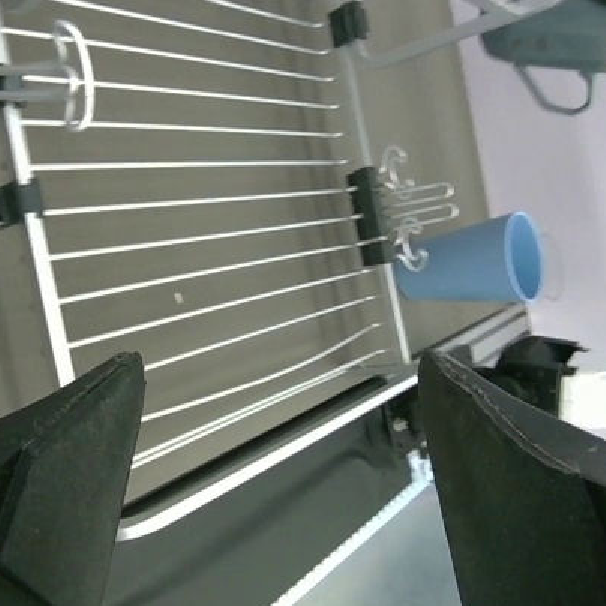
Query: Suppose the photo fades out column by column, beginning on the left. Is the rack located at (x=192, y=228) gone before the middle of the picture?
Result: yes
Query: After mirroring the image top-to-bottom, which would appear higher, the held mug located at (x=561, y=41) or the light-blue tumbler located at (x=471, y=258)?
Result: the light-blue tumbler
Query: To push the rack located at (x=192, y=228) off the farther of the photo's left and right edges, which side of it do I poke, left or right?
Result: left
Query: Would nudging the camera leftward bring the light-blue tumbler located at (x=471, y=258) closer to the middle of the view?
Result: no
